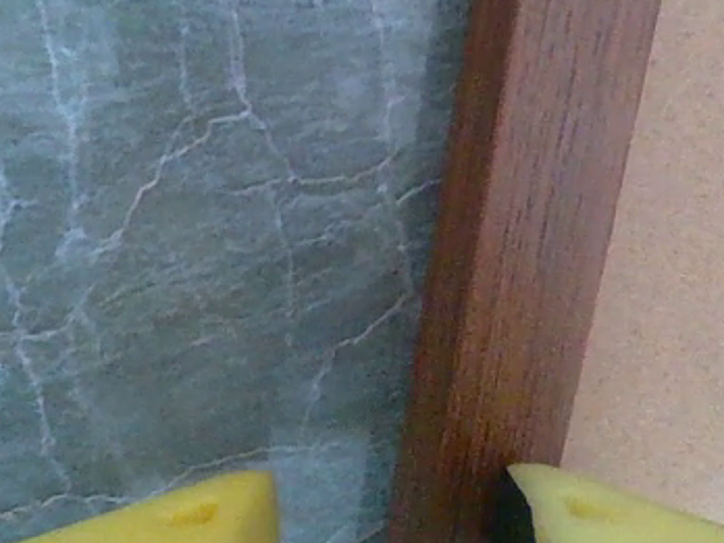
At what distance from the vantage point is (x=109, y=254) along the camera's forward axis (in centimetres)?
9.4

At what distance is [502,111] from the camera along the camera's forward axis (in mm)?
82

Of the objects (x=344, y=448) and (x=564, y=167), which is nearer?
(x=564, y=167)

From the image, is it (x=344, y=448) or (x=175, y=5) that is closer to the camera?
(x=175, y=5)

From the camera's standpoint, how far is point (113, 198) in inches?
3.60

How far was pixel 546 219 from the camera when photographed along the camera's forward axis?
3.47 inches

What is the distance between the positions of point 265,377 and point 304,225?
20mm

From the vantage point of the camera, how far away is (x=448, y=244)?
93 millimetres

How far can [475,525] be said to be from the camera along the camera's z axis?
0.325 ft

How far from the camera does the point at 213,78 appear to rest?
0.09 m

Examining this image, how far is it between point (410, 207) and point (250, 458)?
0.04 meters

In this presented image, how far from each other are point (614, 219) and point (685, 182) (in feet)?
0.05

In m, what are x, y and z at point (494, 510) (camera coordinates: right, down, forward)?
(0.016, 0.028, 0.099)

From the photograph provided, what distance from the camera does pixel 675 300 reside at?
10.5cm

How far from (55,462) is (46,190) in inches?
1.35

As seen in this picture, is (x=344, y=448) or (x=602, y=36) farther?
(x=344, y=448)

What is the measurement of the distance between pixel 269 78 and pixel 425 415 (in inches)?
1.69

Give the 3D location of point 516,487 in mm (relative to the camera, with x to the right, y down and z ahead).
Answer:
(16, 22, 85)

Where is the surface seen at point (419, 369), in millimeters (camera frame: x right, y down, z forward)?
(7, 12, 101)

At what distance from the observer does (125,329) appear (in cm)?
9.7

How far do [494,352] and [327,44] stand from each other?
0.04 meters
